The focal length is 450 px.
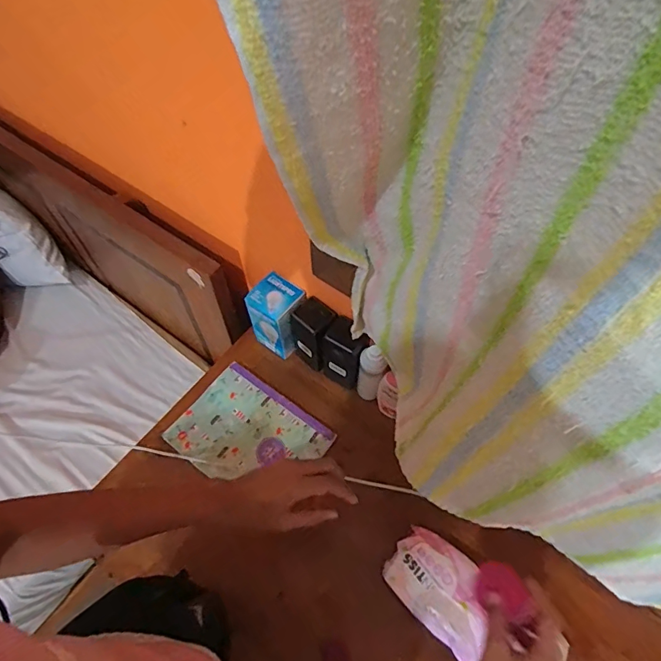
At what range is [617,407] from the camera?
229 millimetres

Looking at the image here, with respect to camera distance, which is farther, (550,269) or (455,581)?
(455,581)

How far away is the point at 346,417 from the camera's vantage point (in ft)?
2.32

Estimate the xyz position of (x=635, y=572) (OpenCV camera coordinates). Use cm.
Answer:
(27.0, 21.4, 39.5)

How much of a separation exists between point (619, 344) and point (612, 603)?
0.56 metres

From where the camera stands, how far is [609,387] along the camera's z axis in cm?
22.5

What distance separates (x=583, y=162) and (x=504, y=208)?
0.05 metres

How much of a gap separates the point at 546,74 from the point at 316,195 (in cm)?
15.8

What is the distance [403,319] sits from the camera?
440mm

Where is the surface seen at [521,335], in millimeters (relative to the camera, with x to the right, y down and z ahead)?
(119, 3, 277)

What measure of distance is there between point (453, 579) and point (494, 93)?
0.53 m

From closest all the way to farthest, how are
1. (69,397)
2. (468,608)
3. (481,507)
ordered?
(481,507) → (468,608) → (69,397)

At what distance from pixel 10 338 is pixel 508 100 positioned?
3.867 feet

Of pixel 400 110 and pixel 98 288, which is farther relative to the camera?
pixel 98 288

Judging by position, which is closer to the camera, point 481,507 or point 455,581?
point 481,507

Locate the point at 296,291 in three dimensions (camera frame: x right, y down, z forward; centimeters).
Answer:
(-5.3, -6.0, 68.2)

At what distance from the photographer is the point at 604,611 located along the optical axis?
576 millimetres

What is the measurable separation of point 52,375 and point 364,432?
29.38 inches

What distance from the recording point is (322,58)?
0.20 m

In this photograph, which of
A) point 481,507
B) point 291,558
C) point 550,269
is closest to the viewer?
point 550,269

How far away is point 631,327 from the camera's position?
0.20 metres

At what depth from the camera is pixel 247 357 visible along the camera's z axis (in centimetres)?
74.9

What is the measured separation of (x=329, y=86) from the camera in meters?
0.22
